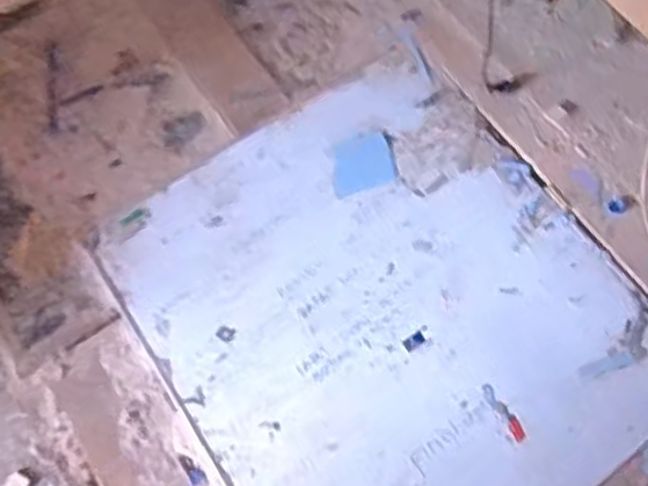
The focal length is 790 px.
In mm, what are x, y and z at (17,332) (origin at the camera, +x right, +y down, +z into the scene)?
(-548, 159, 1622)

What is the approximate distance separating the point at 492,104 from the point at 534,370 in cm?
55.8

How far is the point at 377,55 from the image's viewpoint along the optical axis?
172.8 centimetres

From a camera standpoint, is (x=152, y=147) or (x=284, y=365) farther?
(x=152, y=147)

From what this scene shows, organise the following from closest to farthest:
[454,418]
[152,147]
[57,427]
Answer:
[454,418]
[57,427]
[152,147]

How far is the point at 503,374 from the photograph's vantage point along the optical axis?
1404 millimetres

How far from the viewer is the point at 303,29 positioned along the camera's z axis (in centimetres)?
179.7

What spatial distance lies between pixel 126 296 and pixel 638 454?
38.44 inches

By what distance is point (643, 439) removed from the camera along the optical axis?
1.315 metres

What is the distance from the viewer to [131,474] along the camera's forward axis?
1.478 m

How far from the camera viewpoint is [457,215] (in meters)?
1.551

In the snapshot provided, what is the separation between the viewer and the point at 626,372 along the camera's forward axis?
4.448ft

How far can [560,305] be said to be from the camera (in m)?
1.424

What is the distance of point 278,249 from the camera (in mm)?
1582

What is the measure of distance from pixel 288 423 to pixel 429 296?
33.4 cm

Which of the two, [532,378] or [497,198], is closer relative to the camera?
[532,378]

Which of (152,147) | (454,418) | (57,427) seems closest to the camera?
(454,418)

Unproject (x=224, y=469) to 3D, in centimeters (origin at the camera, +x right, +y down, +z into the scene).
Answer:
(-15.6, 37.8, 143.5)

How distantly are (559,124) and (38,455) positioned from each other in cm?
112.8

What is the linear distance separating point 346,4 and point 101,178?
64.5cm

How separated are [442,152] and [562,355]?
48.1 cm

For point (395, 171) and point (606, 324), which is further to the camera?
point (395, 171)

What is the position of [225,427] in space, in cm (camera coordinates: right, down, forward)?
(-16.0, 31.7, 147.1)
